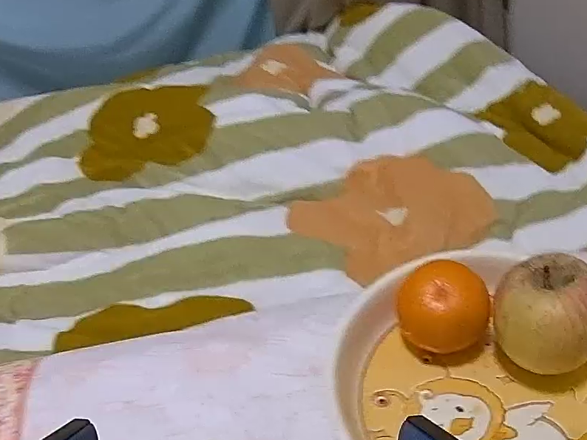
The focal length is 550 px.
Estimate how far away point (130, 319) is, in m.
0.676
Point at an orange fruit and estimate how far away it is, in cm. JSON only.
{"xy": [443, 299], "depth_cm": 31.2}
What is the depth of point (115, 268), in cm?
74.4
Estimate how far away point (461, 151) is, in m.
0.752
